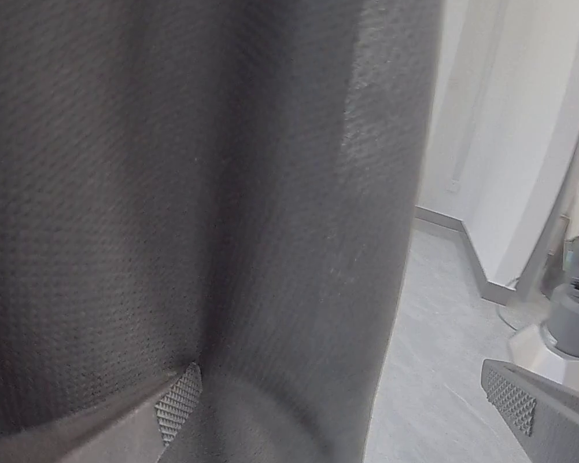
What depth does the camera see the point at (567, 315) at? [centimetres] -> 24.5
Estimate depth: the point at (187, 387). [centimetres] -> 9.4
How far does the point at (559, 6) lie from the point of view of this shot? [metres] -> 0.927
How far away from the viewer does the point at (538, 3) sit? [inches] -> 49.1
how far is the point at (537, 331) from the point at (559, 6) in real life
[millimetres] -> 1811
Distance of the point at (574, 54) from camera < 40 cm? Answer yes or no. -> no
